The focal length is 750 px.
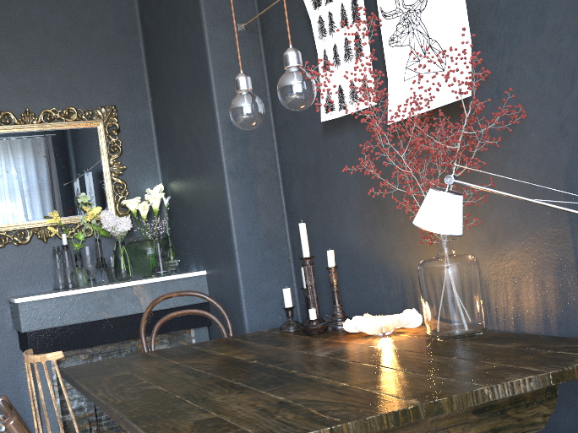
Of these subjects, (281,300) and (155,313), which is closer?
(281,300)

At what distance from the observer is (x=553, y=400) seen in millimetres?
1800

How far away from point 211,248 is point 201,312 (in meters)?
0.80

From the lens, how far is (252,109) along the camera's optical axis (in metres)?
2.27

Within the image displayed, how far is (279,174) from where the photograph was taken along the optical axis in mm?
3758

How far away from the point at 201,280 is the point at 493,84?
221 cm

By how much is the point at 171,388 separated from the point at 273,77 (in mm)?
2095

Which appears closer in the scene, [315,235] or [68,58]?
[315,235]

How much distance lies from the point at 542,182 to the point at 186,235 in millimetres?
2530

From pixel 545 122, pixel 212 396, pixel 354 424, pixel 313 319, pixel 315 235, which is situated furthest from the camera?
pixel 315 235

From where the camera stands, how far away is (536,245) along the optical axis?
2.21 metres

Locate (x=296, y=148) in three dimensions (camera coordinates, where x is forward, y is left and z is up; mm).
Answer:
(3571, -33, 321)

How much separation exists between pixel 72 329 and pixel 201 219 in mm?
884

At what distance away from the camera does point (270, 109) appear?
12.4 ft

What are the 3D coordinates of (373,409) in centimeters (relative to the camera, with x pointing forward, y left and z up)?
(145, -16, -38)

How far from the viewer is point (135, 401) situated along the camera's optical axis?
186 centimetres

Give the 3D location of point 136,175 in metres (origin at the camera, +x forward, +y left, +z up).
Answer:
(4.57, 0.93, 0.25)

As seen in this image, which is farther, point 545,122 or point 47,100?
point 47,100

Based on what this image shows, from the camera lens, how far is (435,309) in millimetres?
2137

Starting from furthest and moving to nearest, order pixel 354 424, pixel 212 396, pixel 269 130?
pixel 269 130
pixel 212 396
pixel 354 424

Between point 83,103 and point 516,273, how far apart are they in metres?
3.03

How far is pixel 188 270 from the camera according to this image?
14.3ft

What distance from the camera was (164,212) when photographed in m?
4.62
